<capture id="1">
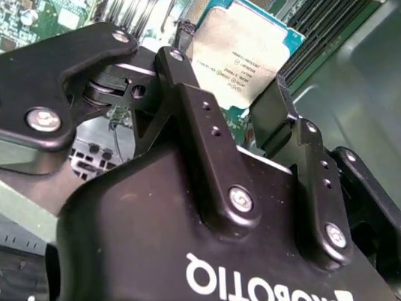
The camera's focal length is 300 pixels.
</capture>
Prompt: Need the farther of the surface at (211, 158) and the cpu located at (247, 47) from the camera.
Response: the cpu located at (247, 47)

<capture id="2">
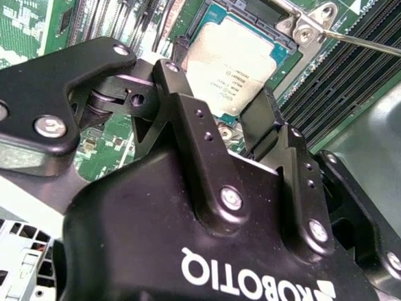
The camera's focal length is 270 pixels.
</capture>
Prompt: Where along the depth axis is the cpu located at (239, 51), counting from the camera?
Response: 4.8 inches

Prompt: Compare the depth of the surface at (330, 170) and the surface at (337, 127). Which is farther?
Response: the surface at (337, 127)

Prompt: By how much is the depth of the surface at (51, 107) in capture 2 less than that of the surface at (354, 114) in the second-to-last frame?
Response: 5.3 inches

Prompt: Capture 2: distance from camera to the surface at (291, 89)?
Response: 6.1 inches

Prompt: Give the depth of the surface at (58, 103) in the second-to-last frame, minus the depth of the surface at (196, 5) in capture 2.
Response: -2.4 inches

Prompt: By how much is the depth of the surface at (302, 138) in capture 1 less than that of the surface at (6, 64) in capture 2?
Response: 1.7 inches

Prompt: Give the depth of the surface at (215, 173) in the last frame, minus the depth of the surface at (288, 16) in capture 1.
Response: -5.8 inches

